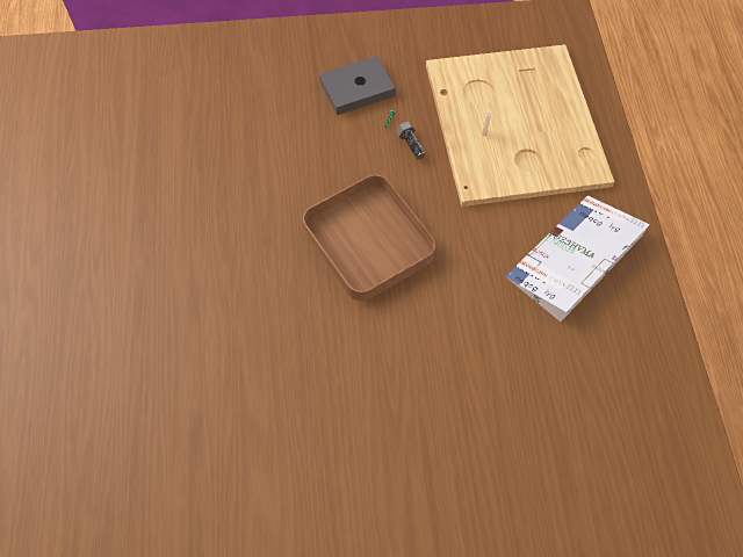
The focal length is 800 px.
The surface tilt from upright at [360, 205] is 90 deg.
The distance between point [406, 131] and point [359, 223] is 127 mm.
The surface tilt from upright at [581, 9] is 90 deg.
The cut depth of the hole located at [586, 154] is 4 mm.
